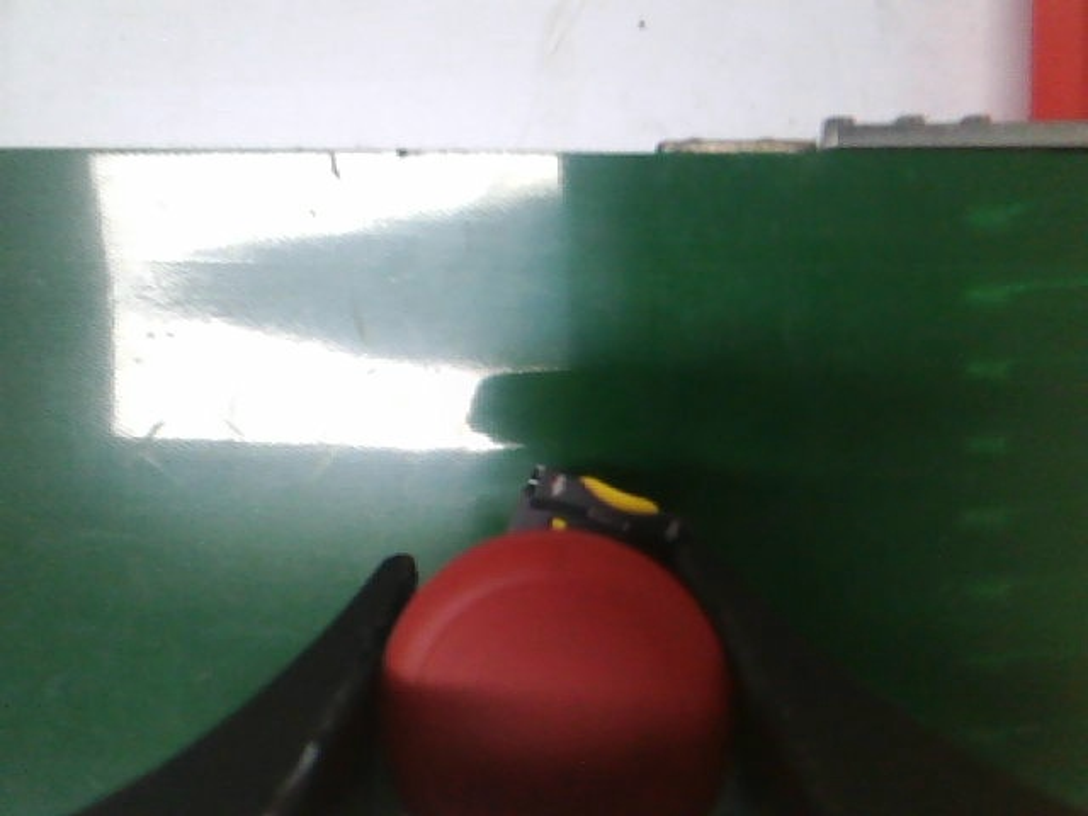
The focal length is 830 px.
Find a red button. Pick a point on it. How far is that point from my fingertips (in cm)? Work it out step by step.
Where the fingertips would meet: pixel (560, 618), depth ≈ 11.7 cm
Red button: pixel (556, 675), depth ≈ 7.7 cm
Ahead = object depth − fingertip depth = 7.7 − 11.7 = -4.0 cm
Right of the fingertips ≈ -0.1 cm
Down from the fingertips ≈ -0.5 cm
Straight-line distance = √(ahead² + right² + down²) = √((-4.0)² + (-0.1)² + (-0.5)²) = 4.0 cm
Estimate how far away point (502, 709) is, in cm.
7.6
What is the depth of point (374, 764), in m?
0.069
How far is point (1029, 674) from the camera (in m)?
0.171
